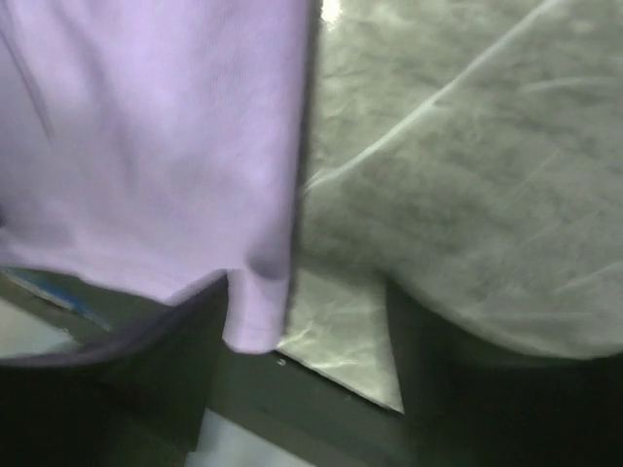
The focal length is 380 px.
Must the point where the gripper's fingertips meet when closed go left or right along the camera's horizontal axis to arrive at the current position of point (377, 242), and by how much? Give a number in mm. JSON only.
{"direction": "right", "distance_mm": 26}

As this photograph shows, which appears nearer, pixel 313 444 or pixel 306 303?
pixel 306 303

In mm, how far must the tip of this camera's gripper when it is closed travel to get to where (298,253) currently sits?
13

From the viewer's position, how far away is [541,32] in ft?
0.28

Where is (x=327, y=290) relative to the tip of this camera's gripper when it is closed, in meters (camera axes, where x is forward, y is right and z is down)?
(0.016, 0.009, 0.007)

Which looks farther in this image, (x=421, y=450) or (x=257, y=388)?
(x=257, y=388)

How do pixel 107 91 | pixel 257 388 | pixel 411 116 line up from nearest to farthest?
pixel 411 116, pixel 107 91, pixel 257 388

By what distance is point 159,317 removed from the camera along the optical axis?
0.10 metres

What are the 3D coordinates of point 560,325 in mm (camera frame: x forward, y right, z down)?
(135, 86, 34)

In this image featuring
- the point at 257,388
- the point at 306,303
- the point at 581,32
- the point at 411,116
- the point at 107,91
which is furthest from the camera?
the point at 257,388

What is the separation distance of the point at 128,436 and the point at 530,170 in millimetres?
115

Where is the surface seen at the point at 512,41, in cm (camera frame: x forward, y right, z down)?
(8.9, 4.5, -4.5)

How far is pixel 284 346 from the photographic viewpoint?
0.677ft

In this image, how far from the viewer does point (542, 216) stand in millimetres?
112

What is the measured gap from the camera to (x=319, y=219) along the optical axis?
14.2 cm

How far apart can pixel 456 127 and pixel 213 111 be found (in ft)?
0.24

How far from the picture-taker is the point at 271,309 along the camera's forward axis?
17.8 centimetres

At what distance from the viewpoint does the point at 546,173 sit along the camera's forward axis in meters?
0.10

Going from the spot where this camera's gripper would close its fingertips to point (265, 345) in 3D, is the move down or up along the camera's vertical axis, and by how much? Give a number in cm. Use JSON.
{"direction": "down", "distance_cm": 4.0}

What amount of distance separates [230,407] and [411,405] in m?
0.21

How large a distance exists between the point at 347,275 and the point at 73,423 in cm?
11.0

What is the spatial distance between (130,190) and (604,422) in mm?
166

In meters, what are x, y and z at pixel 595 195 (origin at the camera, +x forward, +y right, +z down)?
(0.104, 0.076, -0.010)

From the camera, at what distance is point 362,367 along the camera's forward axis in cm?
19.3

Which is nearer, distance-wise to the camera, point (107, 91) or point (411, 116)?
point (411, 116)

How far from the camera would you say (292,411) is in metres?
0.25

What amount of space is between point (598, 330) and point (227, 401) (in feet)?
0.76
